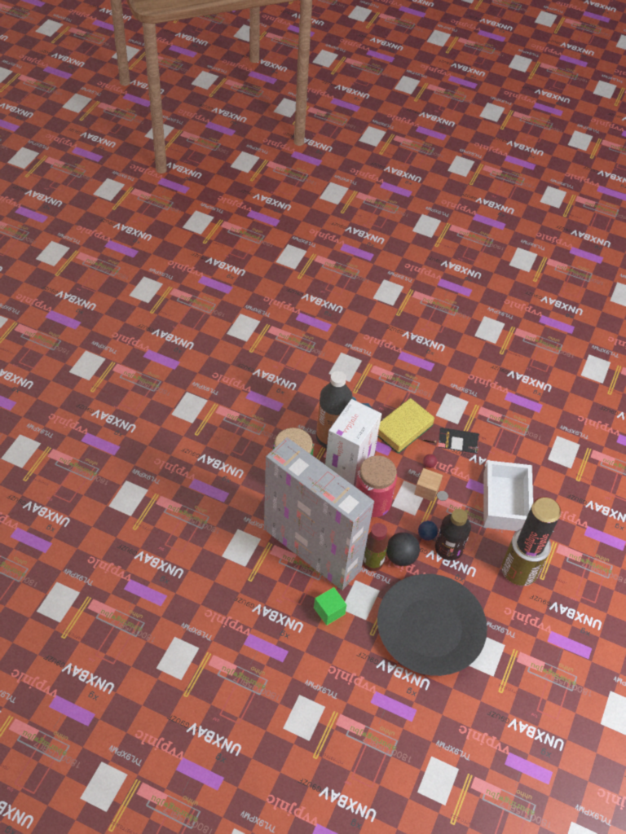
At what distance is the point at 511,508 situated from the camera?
212.2cm

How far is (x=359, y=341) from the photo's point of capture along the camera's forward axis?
2369mm

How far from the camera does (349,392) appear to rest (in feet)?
6.82

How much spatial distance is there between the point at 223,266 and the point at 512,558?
1.01 metres

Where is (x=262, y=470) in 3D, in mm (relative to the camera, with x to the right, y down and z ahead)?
(-106, 111, 2149)

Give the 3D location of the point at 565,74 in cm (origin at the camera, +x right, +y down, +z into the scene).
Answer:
(73.5, -99.9, 301.0)

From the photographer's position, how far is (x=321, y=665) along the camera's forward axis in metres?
1.90

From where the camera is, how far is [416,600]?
198.6 centimetres

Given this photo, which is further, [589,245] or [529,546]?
[589,245]

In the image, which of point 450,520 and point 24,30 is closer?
point 450,520

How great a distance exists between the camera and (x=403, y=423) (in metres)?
2.20

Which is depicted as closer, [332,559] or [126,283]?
[332,559]

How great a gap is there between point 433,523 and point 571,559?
0.943ft

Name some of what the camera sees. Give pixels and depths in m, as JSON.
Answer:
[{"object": "can", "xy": [539, 526], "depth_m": 1.847}, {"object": "jar", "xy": [377, 482], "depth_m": 2.001}]

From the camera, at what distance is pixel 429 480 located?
2104 millimetres

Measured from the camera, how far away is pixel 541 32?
3.13 metres

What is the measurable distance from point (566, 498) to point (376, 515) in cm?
40.5

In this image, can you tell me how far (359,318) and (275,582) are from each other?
0.71m
